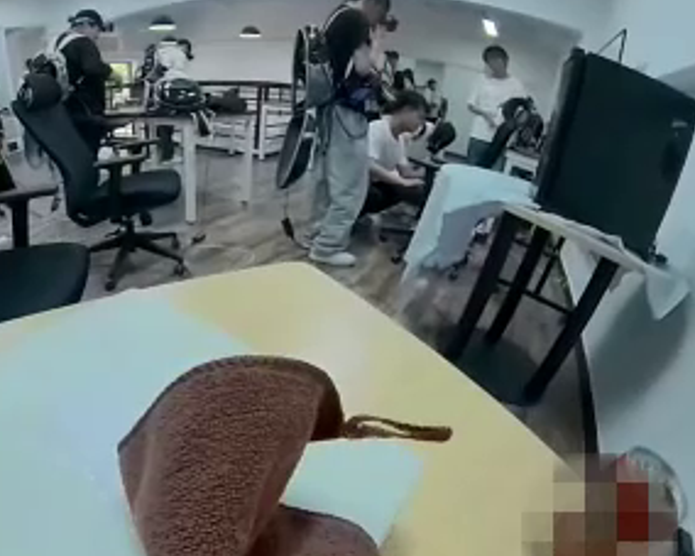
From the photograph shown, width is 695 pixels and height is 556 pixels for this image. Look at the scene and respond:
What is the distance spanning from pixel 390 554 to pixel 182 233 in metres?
2.51

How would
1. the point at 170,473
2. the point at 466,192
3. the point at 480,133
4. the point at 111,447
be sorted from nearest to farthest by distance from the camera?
the point at 170,473 < the point at 111,447 < the point at 466,192 < the point at 480,133

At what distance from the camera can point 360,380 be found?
31.9 cm

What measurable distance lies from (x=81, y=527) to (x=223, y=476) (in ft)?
0.26

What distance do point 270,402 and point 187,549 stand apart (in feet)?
0.15

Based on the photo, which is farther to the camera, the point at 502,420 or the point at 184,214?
the point at 184,214

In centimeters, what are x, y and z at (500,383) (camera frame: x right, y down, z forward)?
(70.8, 43.6, 169.7)

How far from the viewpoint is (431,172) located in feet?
7.94

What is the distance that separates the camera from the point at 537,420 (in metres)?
1.53

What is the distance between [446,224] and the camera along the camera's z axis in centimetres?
146.6

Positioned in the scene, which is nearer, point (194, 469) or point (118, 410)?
point (194, 469)

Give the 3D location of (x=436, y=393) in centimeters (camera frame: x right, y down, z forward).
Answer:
(8.2, 9.7, 33.1)

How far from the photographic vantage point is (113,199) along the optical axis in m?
1.50

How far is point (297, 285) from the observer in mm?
451

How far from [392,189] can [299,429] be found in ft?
8.79

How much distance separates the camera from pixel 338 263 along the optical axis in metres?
2.36

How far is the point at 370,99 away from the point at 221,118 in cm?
114.7

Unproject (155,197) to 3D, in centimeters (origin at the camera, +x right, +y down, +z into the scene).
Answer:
(-88.1, -43.2, 165.0)

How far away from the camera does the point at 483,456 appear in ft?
0.91

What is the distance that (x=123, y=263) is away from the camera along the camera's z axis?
1.86m

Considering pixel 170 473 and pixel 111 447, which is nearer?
pixel 170 473

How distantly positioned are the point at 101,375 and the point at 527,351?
2.19 meters

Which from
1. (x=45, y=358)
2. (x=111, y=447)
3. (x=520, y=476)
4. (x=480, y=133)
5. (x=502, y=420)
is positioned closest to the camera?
(x=111, y=447)
